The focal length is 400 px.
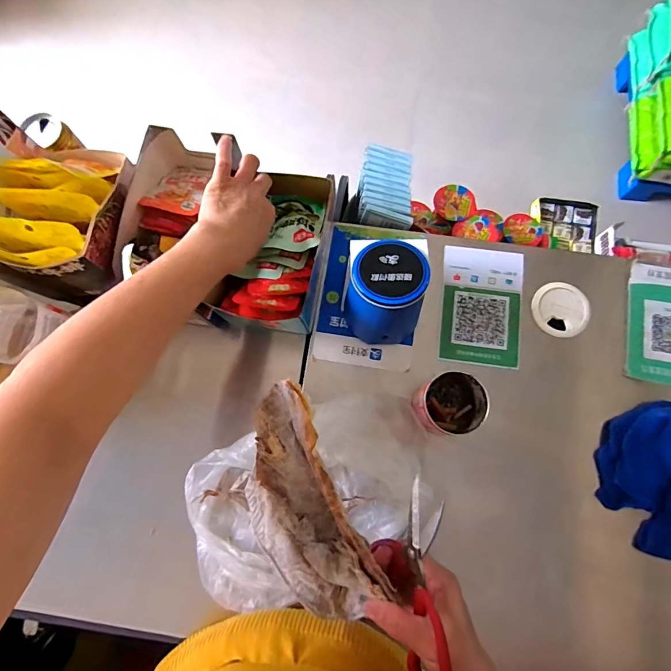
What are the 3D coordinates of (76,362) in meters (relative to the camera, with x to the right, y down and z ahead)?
(-0.168, 0.018, 0.260)

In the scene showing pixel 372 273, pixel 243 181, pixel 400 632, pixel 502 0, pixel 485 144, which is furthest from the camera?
pixel 502 0

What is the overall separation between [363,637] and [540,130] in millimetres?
2445

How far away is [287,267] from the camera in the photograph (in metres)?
0.461

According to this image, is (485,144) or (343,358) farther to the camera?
(485,144)

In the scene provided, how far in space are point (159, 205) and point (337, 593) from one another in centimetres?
44.1

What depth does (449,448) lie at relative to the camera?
445 millimetres

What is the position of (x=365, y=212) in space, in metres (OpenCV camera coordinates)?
(0.041, -0.166, 0.537)

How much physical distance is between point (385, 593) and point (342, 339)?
0.863 ft

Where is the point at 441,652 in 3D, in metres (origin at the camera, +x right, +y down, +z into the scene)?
(0.080, 0.238, 0.300)

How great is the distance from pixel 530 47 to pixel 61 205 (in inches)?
93.13

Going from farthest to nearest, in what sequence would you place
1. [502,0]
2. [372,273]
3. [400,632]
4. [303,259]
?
[502,0] → [303,259] → [372,273] → [400,632]

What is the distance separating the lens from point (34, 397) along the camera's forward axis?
234mm

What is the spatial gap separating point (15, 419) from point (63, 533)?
0.275 meters

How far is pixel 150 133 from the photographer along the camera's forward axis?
1.483ft

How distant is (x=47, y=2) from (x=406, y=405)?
2136 millimetres

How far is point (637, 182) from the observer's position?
1.338 m

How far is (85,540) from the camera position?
43.2cm

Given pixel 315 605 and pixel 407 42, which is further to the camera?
pixel 407 42

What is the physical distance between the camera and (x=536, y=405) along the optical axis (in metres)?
0.483

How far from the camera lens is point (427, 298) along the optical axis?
497 mm

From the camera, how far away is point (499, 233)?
0.646m

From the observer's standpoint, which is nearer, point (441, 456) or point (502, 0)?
point (441, 456)
